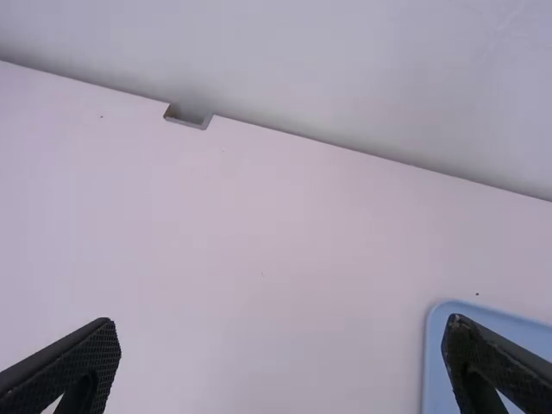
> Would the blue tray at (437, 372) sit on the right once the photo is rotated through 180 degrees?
no
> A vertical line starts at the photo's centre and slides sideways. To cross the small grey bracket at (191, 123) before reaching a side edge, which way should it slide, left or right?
left
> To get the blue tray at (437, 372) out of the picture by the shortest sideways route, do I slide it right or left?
right
